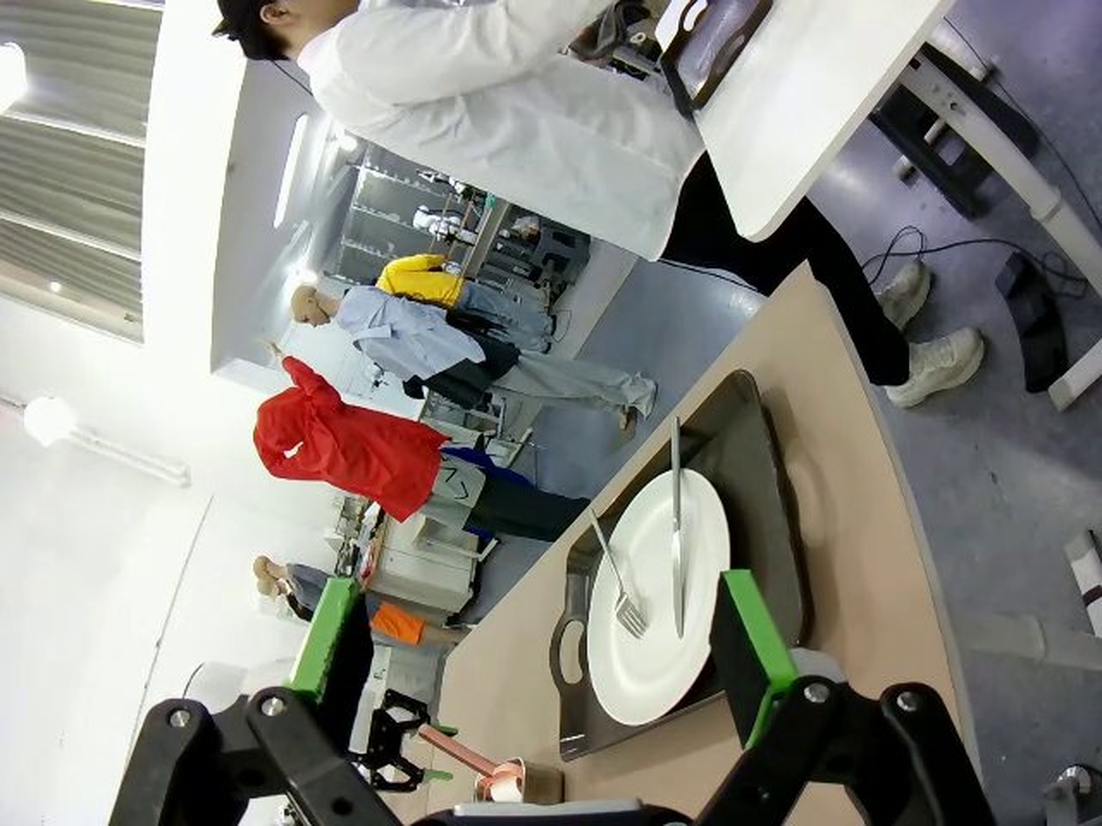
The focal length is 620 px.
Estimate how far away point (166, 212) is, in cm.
354.5
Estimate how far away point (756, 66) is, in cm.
81.8
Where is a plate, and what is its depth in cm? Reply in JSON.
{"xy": [644, 675], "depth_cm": 56.5}
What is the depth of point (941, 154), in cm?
138.8
